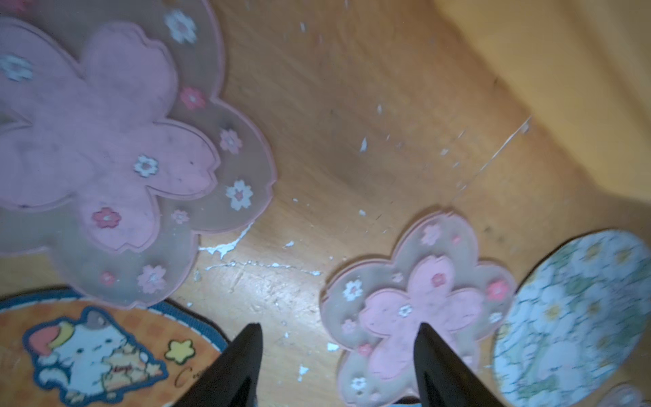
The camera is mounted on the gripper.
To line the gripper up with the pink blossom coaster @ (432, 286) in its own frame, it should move 76 millimetres to the right and 38 millimetres down.
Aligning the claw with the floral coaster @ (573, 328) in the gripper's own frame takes 227 millimetres to the right and 104 millimetres down.
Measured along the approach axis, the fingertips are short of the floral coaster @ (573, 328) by 76 millimetres.
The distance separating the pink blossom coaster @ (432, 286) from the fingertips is 104 millimetres.
